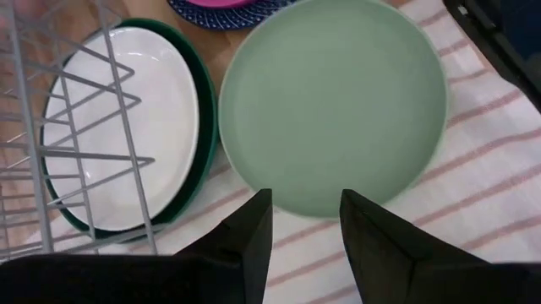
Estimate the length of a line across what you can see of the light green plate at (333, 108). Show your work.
True size ≈ 19.7 cm
Opposite edges: (219, 108), (445, 108)
Size in the image = 445 − 219 = 226 px
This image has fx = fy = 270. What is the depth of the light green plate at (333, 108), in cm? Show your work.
Distance from the camera = focal length × true size ÷ size in the image = 270 × 19.7 ÷ 226 = 23.5 cm
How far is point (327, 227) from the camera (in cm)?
26.3
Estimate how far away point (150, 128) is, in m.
0.317
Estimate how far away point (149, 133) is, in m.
0.317
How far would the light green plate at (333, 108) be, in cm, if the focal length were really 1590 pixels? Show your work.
Distance from the camera = focal length × true size ÷ size in the image = 1590 × 19.7 ÷ 226 = 138.6 cm
